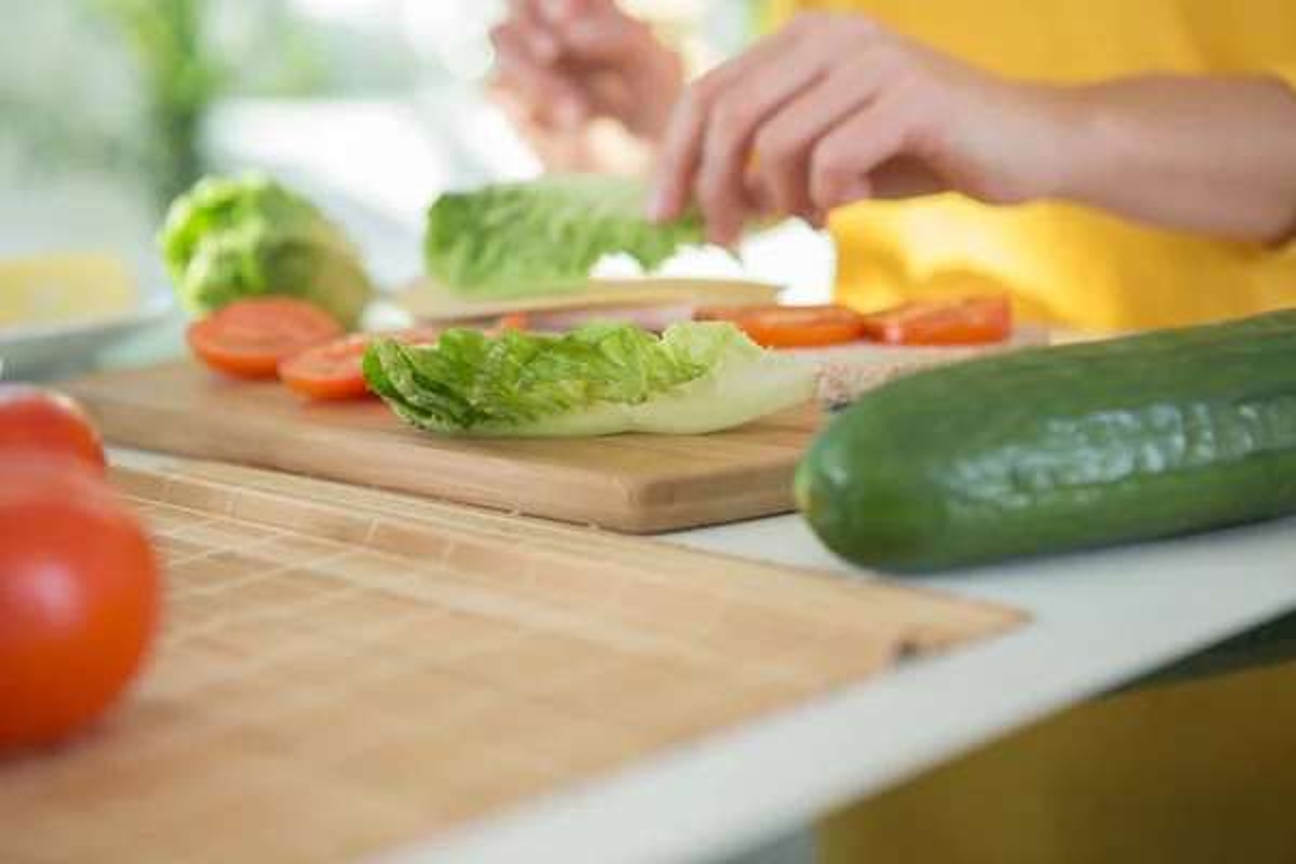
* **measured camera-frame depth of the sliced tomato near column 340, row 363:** 37.9 inches
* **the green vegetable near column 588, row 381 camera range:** 33.5 inches
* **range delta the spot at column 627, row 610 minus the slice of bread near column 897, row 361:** -9.4 inches
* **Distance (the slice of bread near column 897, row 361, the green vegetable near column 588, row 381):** 5.7 inches
